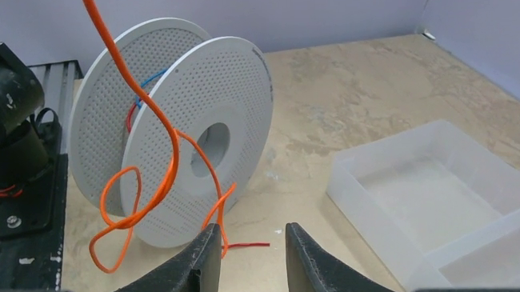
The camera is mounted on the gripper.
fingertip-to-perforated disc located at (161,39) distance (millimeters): 216
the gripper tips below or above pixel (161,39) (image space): below
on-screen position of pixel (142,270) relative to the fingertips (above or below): below
